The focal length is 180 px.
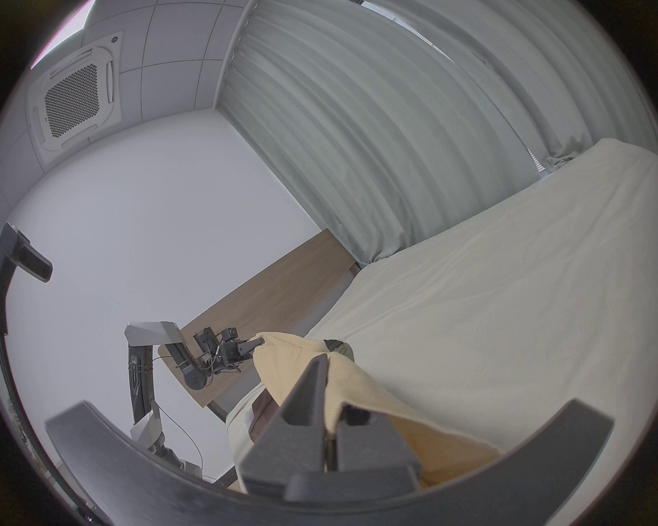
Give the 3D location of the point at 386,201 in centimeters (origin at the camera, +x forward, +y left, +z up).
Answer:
(111.2, -38.5, 40.9)

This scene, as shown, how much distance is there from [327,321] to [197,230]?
104.4cm

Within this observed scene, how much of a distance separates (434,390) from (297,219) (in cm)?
148.6

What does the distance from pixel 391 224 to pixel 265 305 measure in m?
0.990

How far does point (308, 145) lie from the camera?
121.9 centimetres

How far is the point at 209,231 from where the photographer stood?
1067mm

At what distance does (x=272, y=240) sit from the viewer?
4.309 ft

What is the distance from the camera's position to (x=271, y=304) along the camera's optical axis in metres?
1.064

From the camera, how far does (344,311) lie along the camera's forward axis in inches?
38.32

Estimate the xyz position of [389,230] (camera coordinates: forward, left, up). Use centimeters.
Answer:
(123.9, -43.8, 23.5)

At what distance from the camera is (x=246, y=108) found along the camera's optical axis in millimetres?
1282

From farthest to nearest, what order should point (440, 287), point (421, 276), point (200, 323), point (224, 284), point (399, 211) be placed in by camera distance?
1. point (399, 211)
2. point (224, 284)
3. point (200, 323)
4. point (421, 276)
5. point (440, 287)

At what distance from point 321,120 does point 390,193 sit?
27.36 inches

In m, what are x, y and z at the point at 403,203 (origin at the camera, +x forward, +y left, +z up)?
(1.102, -0.501, 0.403)

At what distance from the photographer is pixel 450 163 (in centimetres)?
77.1

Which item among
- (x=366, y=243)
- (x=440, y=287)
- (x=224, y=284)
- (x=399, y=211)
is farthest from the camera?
(x=366, y=243)

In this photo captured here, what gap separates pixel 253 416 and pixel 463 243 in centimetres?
110.3

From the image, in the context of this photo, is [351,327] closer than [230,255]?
Yes

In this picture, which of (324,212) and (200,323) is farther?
(324,212)

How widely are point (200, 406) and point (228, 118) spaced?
99.14 inches

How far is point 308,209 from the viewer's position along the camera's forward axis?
5.076 feet

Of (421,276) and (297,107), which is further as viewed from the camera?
(297,107)

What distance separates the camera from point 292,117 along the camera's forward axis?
114.5 cm
